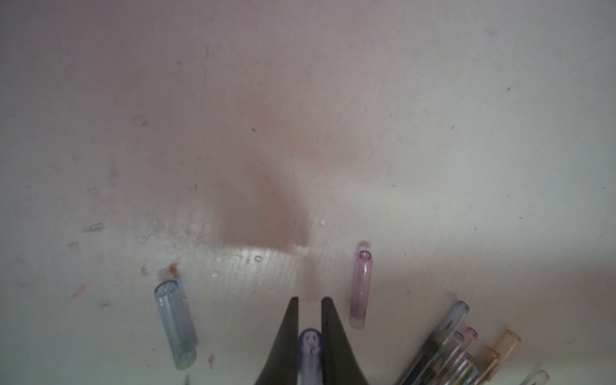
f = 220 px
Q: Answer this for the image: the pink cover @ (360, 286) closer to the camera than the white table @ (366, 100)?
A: No.
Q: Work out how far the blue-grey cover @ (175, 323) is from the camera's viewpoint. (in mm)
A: 112
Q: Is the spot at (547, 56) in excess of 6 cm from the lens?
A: Yes.
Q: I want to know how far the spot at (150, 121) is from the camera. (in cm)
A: 8.2
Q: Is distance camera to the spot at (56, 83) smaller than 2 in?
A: No.
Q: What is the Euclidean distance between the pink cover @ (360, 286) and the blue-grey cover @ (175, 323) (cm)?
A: 10.3
